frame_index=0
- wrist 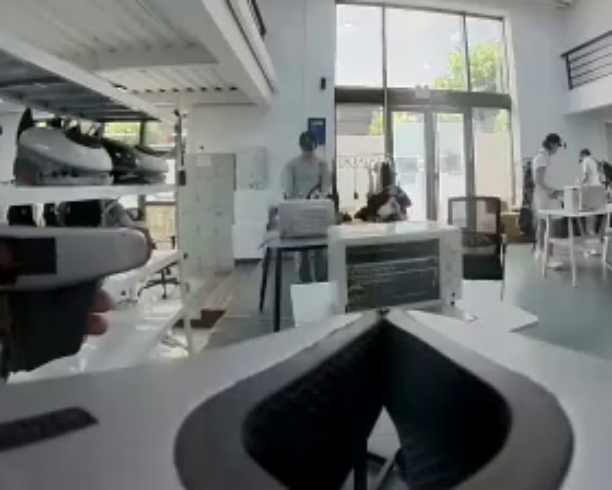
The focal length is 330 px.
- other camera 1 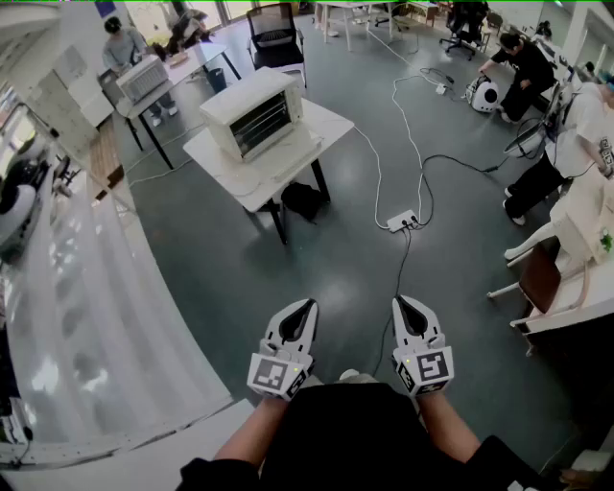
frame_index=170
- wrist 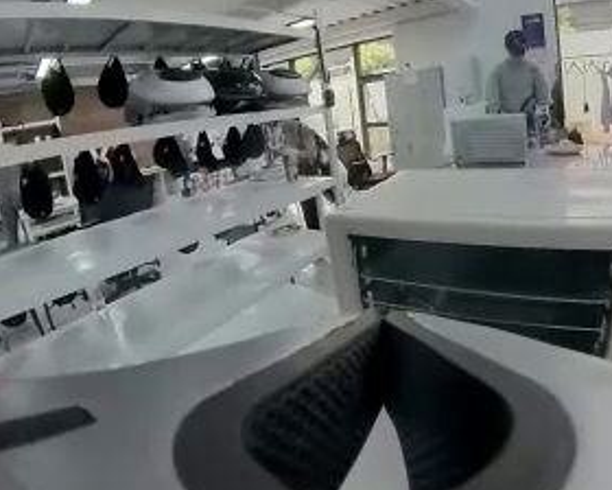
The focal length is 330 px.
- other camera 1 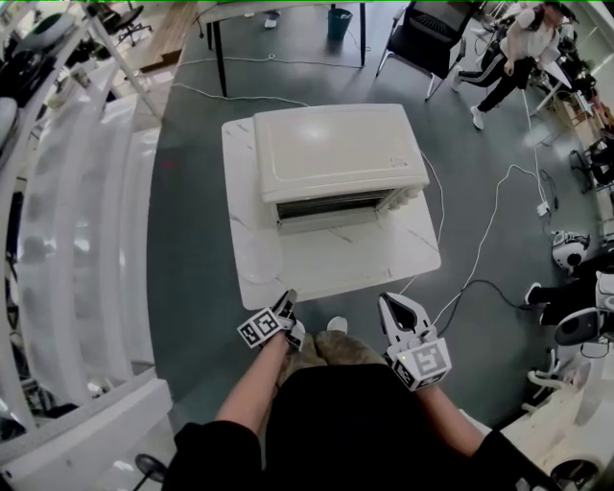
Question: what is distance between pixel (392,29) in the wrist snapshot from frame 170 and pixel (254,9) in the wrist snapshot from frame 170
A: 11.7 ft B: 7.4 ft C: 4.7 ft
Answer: B

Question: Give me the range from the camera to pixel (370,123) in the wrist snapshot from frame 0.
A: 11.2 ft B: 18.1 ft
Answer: B

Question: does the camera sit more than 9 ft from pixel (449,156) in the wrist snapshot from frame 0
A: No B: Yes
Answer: B

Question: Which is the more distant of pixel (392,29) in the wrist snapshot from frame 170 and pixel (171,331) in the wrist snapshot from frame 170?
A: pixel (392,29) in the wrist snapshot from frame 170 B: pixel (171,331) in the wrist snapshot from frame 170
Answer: A

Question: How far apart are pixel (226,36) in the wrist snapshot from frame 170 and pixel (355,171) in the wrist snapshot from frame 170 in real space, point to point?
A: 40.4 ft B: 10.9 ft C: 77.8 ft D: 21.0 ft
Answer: B

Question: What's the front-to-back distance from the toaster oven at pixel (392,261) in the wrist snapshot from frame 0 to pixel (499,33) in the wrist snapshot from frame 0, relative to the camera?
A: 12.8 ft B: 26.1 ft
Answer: A

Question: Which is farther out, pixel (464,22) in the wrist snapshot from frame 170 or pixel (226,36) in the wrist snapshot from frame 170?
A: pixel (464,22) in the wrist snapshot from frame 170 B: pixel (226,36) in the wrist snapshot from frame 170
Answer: A

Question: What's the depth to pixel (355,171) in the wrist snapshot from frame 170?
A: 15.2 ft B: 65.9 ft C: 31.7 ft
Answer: A

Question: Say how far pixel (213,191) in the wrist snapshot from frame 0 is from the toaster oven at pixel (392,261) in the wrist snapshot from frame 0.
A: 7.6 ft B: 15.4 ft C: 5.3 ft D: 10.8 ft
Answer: B

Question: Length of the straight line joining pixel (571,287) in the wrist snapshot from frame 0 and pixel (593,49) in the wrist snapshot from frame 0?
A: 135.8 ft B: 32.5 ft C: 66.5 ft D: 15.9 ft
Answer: D

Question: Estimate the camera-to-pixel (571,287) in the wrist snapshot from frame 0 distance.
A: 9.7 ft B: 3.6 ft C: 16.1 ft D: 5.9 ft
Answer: A

